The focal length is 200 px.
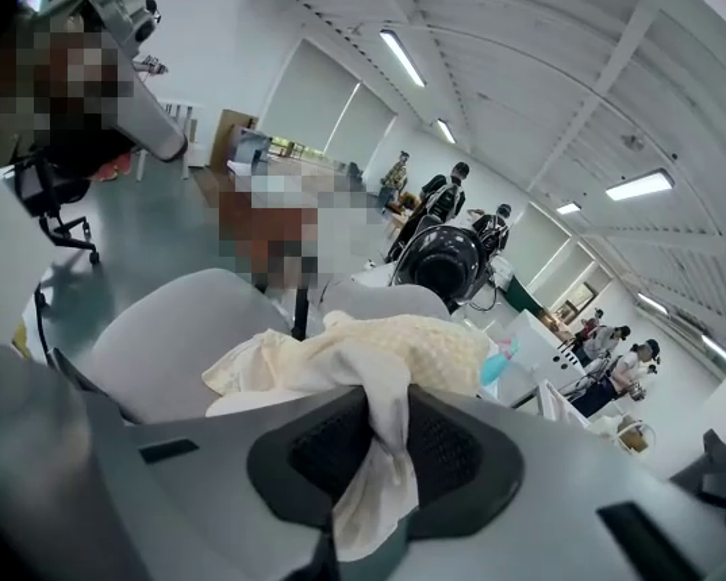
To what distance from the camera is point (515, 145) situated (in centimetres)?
256.1

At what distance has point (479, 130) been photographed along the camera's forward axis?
3.005 m

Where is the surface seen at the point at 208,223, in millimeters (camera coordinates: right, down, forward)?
(-1173, -488, 1337)

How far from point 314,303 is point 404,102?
5.691 m

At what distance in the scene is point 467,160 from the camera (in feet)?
13.469

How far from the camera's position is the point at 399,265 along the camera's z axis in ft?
2.631

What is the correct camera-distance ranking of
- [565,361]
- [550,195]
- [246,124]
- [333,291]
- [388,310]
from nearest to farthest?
[388,310]
[333,291]
[565,361]
[246,124]
[550,195]

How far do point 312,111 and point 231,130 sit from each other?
1.583 meters

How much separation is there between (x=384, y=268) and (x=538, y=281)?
17.778ft

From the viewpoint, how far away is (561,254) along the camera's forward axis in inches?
142.94

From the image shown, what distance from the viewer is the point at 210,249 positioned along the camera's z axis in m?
1.171

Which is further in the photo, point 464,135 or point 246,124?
point 464,135

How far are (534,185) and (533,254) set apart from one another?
1.756 m

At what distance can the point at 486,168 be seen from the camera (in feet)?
13.058

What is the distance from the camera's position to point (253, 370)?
1.251 feet

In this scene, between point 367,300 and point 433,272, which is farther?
point 433,272

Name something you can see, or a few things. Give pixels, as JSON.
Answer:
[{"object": "clothing", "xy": [363, 351]}]

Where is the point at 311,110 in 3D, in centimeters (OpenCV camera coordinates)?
(-104.7, -327.5, 298.5)
